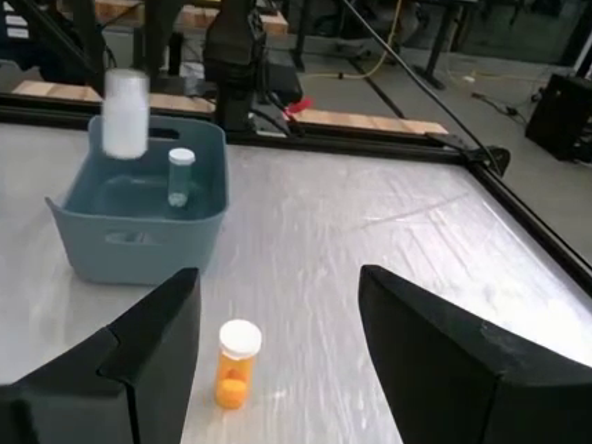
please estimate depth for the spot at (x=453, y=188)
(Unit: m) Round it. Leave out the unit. 0.65
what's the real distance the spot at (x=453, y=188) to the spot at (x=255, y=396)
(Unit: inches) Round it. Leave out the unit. 18
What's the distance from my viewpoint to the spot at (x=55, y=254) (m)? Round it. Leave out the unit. 0.39
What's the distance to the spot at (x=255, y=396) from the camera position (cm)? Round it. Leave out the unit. 31
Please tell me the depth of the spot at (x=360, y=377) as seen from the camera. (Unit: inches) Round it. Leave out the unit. 14
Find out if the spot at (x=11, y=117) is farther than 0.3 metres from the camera Yep
